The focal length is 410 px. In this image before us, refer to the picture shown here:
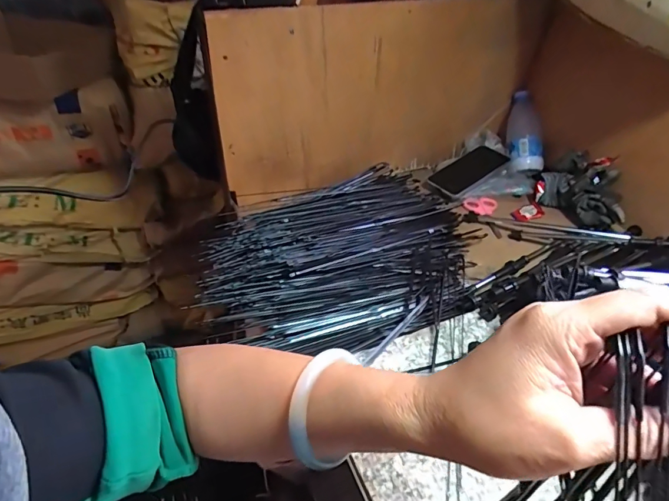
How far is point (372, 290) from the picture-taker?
52.7cm

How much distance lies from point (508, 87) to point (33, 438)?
870mm

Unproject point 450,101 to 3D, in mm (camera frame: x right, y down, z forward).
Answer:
(212, -272, 742)

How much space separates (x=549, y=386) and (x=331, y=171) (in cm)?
65.0

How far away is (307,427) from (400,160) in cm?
65.8

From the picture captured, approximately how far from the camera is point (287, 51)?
1.847 feet

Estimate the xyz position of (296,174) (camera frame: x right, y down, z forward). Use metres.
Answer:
(-0.070, -0.140, 0.749)

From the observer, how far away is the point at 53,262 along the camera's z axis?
113.2 centimetres

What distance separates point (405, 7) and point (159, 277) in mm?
1074

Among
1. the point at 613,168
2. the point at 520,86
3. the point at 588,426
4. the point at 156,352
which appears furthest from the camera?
the point at 520,86

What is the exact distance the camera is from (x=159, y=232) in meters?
1.086

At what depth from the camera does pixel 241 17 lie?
50.2cm

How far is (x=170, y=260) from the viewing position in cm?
126.4

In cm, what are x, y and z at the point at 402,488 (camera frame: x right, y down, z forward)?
(5.8, 20.4, 34.8)

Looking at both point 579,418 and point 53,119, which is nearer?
point 579,418

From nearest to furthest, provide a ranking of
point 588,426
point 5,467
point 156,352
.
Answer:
point 588,426
point 5,467
point 156,352

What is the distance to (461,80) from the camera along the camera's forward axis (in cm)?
71.9

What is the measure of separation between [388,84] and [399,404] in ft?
1.986

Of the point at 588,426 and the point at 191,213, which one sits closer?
the point at 588,426

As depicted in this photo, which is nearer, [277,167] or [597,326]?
[597,326]

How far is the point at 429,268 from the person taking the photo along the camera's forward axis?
21.74 inches

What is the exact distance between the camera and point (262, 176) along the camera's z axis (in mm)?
706

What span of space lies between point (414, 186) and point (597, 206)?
294mm
